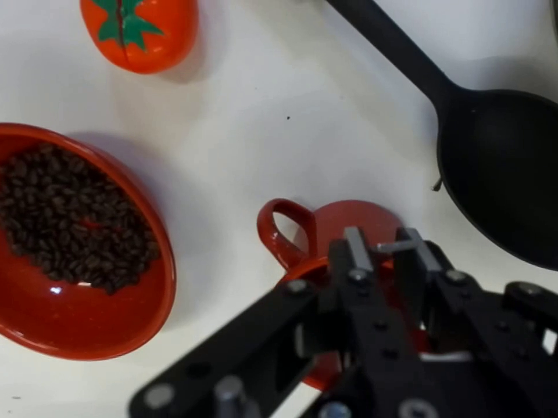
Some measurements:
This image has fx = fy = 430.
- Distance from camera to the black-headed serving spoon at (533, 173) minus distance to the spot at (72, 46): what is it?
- roughly -1.9in
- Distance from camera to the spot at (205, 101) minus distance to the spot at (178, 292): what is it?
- roughly -2.7in
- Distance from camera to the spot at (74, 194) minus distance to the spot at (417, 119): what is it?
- roughly 2.0in
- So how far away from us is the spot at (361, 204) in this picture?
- roughly 10.3in
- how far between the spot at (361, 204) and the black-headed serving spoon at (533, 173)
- roughly 3.8in
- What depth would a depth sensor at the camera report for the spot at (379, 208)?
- roughly 10.4in
